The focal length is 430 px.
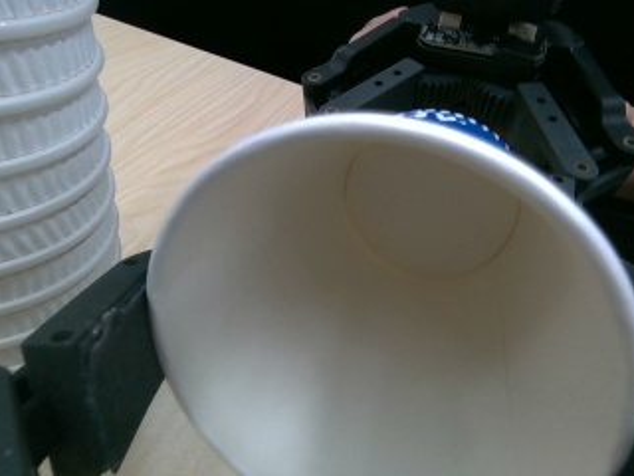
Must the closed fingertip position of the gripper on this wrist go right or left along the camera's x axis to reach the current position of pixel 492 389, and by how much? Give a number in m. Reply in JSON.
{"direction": "right", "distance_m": 0.023}

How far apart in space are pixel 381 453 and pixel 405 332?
31 mm

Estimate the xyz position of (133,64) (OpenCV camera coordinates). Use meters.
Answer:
(-0.191, -0.181, 0.450)

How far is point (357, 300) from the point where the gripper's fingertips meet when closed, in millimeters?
9

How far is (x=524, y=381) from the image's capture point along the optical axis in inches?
3.04

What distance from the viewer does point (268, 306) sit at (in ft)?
0.30

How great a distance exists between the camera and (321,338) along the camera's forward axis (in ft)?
0.32

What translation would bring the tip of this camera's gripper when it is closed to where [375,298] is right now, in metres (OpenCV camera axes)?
(0.005, 0.009, 0.003)

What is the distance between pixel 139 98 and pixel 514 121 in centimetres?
34.8

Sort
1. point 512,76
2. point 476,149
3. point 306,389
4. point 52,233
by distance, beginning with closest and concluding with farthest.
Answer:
point 476,149
point 306,389
point 52,233
point 512,76

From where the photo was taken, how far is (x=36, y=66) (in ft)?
0.31

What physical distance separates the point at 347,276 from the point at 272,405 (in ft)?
0.14

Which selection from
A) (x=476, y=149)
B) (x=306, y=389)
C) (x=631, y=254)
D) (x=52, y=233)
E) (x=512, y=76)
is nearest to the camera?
(x=476, y=149)

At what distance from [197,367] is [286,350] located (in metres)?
0.02

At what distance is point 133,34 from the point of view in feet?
1.68

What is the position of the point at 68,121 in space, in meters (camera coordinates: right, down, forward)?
(-0.063, -0.029, 0.109)

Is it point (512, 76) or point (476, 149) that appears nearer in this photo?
point (476, 149)

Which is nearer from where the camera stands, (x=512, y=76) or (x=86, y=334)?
(x=86, y=334)

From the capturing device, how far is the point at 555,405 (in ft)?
0.22

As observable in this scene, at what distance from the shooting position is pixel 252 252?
8.6 centimetres

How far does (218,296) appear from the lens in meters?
0.08

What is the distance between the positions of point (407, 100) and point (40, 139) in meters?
0.12

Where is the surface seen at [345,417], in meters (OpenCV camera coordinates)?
(0.006, 0.037, 0.088)

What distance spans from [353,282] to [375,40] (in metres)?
0.11

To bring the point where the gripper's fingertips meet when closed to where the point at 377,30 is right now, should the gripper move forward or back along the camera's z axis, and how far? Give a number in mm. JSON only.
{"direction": "forward", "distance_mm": 62}

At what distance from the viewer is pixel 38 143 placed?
4.08 inches

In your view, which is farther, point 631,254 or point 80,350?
point 631,254
